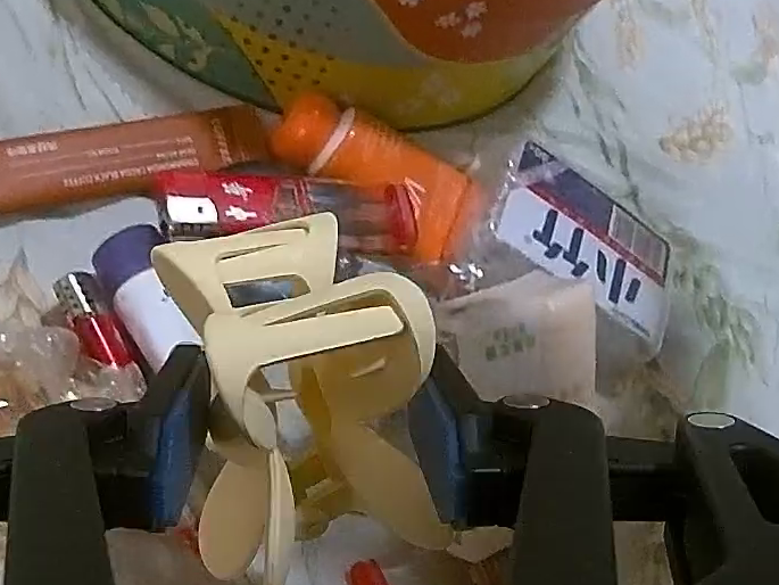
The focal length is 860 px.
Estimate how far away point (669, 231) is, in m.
0.356
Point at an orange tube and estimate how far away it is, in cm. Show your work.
Location: (378, 162)
Edge pixels: (283, 117), (457, 227)
Apparent span = sqrt((457 - 283)^2 + (227 - 117)^2) = 206 px
Actual span ≈ 7.3 cm
Distance = focal length * actual span / apparent span = 860 * 7.3 / 206 = 30.5 cm
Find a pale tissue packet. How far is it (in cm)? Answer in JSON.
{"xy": [520, 344], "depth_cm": 22.7}
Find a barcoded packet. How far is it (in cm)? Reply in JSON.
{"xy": [594, 247], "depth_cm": 29.6}
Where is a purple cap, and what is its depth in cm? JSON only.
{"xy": [126, 256], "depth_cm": 24.4}
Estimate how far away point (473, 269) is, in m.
0.287
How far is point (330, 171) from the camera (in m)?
0.291
